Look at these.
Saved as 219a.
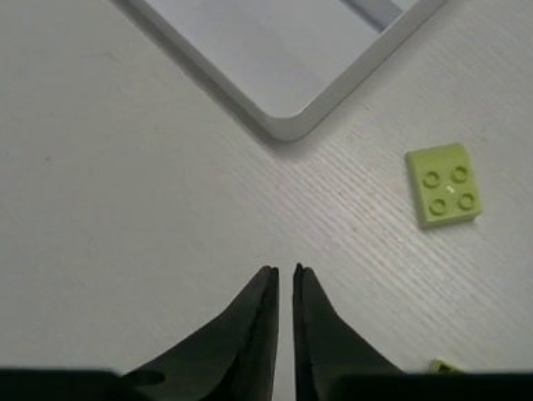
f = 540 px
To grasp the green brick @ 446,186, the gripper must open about 3.5 centimetres.
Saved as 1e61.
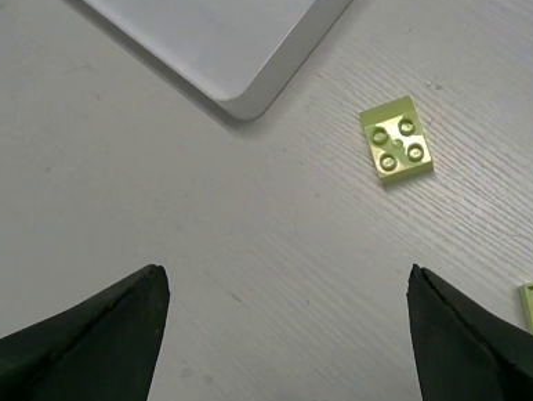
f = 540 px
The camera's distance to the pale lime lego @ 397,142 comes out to 30.6 centimetres.
